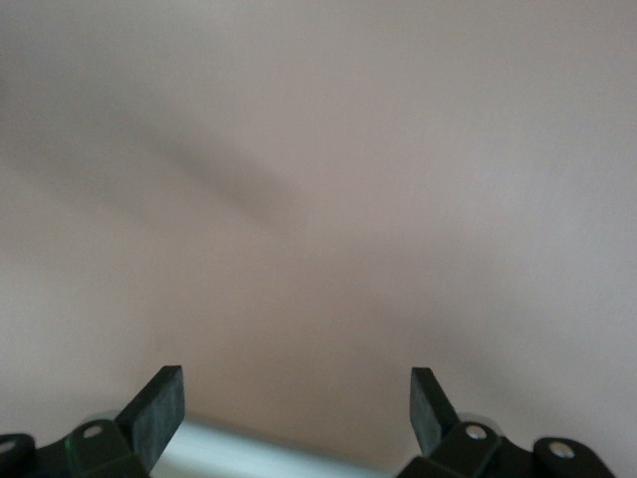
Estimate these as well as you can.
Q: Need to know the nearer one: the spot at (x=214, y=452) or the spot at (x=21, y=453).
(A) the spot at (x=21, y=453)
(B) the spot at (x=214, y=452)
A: A
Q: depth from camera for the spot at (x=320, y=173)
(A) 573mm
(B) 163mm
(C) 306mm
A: C
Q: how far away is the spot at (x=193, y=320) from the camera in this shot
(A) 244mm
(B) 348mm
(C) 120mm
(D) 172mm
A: B
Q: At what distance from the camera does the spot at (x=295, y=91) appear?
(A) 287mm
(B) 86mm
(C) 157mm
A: A
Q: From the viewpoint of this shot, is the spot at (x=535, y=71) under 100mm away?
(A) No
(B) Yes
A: A
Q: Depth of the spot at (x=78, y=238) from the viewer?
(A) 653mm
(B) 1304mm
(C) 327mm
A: C
